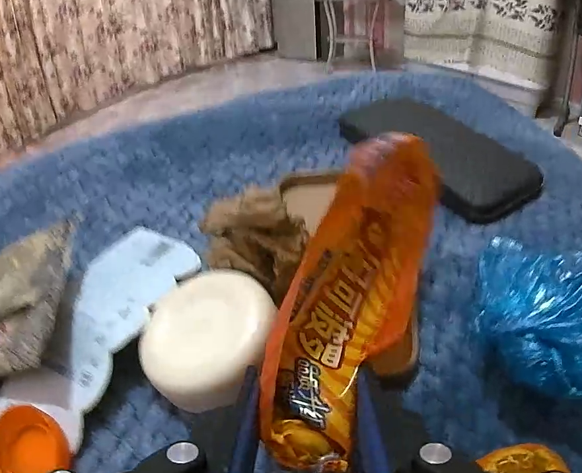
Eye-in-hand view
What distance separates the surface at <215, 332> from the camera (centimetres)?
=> 15.0 centimeters
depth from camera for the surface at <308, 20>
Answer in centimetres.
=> 246.1 centimeters
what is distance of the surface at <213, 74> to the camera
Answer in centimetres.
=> 249.2 centimeters
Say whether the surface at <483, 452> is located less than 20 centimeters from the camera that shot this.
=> yep
